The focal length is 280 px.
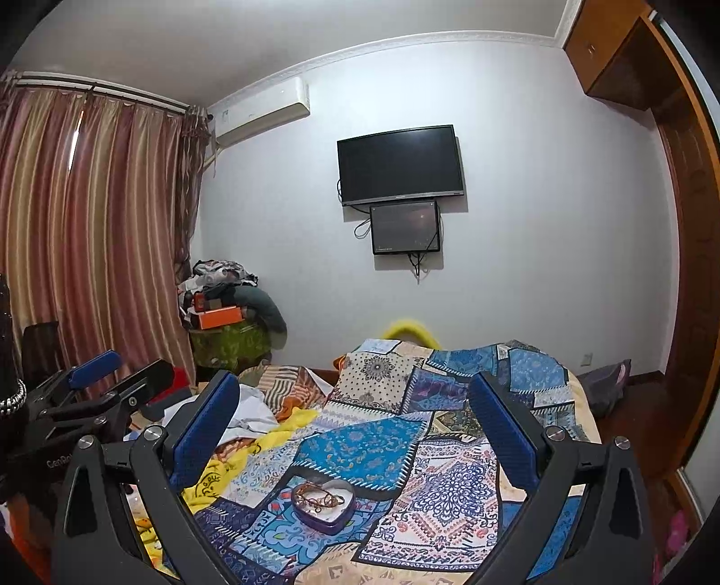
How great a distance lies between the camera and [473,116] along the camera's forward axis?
1.316 m

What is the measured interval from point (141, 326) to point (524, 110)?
9.383 feet

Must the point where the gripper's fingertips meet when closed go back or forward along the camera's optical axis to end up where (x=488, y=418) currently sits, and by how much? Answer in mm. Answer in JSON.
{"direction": "back", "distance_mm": 33}

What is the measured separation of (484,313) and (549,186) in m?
0.887

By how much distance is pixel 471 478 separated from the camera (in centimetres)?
33.2

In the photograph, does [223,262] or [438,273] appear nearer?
[438,273]

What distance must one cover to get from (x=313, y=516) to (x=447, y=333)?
146.3 cm

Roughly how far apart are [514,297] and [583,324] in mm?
552

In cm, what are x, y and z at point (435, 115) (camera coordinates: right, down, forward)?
(52.6, -112.5, 139.6)

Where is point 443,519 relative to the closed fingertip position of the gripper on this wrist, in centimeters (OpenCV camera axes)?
(12.3, 25.8, 13.7)

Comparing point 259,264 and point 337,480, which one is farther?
point 259,264

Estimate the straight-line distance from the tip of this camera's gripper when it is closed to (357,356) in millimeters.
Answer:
797

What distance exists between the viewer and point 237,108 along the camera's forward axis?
1715 millimetres

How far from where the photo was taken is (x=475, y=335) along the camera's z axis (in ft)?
5.104

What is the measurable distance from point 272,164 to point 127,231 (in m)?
1.181

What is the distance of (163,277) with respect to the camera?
1659 millimetres

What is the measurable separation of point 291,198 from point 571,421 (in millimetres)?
1931

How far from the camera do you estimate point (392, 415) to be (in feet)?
2.368

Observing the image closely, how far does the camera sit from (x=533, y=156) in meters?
1.238

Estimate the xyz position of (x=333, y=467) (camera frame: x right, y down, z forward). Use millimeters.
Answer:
(-33, 316, 448)

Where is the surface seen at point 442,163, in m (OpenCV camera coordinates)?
(0.518, -0.761, 1.388)

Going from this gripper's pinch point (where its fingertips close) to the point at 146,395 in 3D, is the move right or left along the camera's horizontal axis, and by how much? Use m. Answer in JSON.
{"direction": "left", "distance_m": 0.120}

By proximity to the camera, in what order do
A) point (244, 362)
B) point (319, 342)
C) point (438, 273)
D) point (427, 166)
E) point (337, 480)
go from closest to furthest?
point (337, 480), point (427, 166), point (438, 273), point (244, 362), point (319, 342)

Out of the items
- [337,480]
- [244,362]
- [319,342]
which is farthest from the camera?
[319,342]

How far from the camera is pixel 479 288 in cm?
150.3

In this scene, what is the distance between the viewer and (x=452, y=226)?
1498mm

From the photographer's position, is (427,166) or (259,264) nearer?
(427,166)
